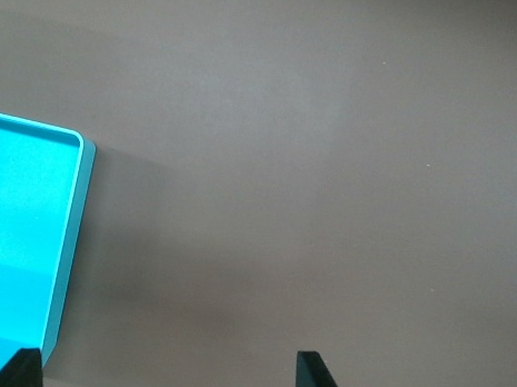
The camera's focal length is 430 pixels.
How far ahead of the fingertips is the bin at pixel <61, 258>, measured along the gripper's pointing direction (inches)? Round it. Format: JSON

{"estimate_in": 14}

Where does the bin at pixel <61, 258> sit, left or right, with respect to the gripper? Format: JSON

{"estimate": "left"}

